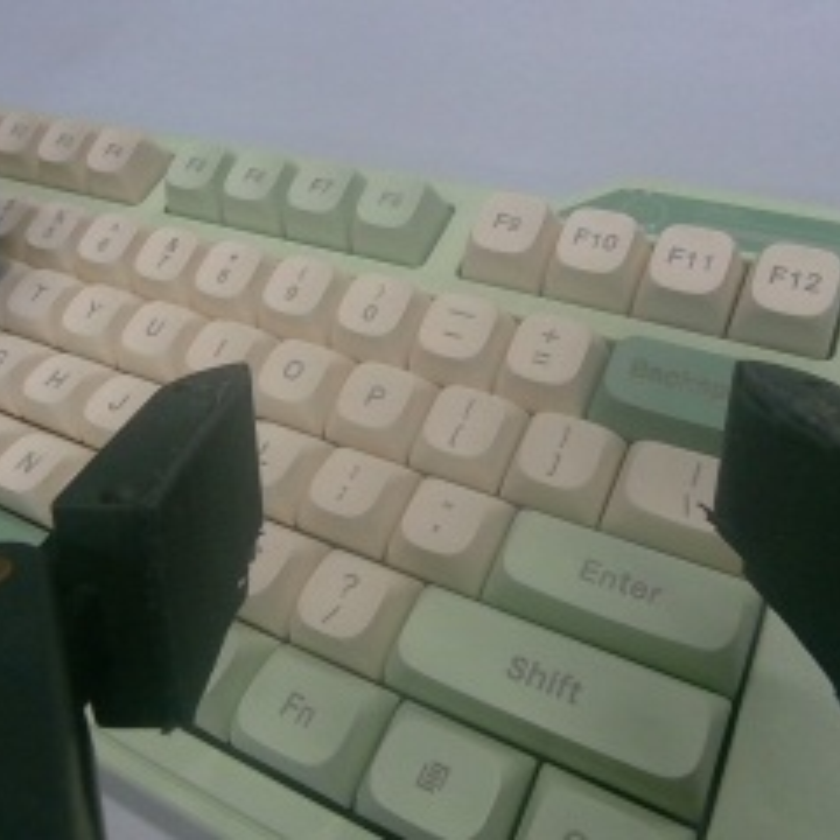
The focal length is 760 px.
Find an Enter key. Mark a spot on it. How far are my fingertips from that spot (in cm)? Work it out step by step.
Where the fingertips would meet: at (495, 477), depth ≈ 11.2 cm
Enter key: at (617, 582), depth ≈ 11.9 cm
Ahead = object depth - fingertip depth = 11.9 - 11.2 = 0.7 cm
Right of the fingertips ≈ 2.0 cm
Down from the fingertips ≈ 1.7 cm
Distance = sqrt(ahead^2 + right^2 + down^2) = sqrt(0.7^2 + 2.0^2 + 1.7^2) = 2.7 cm
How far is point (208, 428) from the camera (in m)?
0.080
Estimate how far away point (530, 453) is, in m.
0.133
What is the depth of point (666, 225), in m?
0.160
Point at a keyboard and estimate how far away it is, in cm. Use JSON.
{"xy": [309, 211], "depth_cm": 17.3}
